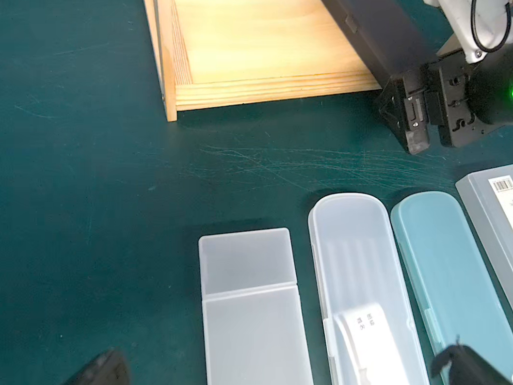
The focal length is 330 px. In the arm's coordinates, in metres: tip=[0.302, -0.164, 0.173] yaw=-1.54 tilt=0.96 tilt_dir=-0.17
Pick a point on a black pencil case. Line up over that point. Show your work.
Black pencil case: pixel (362, 9)
Going straight down, the gripper lands at: (230, 341)
Error right in the picture ≈ 0.115 m
Error up in the picture ≈ 0.295 m
Picture right, in the arm's axes = (cos(yaw), sin(yaw)) = (cos(-1.54), sin(-1.54)) = (0.031, -1.000)
Picture up, in the arm's axes = (-sin(yaw), cos(yaw)) = (1.000, 0.031)
Move = error right × picture right + error up × picture up = 0.115 × (0.031, -1.000) + 0.295 × (1.000, 0.031) = (0.299, -0.106) m
New position = tip + move = (0.302, -0.164) + (0.299, -0.106) = (0.601, -0.270) m
Length of the move = √(0.299² + (-0.106)²) = 0.317 m
Lined up already (within 0.02 m)? 0.317 ≥ 0.02, so no
